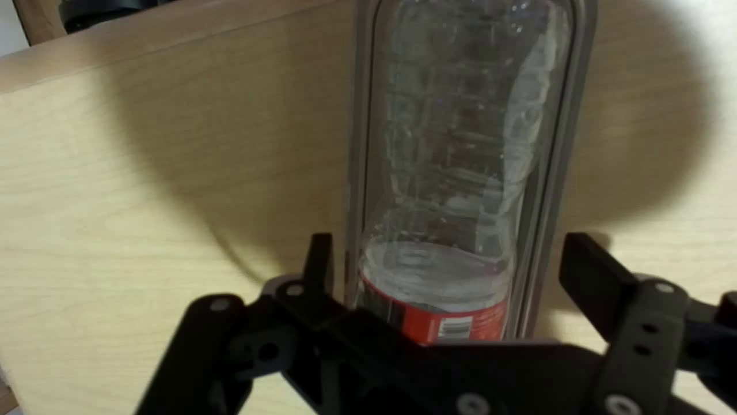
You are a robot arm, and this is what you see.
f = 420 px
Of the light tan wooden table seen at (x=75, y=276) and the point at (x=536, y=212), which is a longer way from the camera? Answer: That would be the light tan wooden table seen at (x=75, y=276).
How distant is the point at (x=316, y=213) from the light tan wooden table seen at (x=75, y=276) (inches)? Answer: Somewhere around 8.0 in.
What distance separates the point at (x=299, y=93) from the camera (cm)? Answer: Maybe 22.2 cm.
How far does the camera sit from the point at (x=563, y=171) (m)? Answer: The depth is 0.159 m.
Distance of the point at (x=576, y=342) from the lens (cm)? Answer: Close to 22.0 cm.
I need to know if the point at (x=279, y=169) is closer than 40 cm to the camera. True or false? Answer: True.
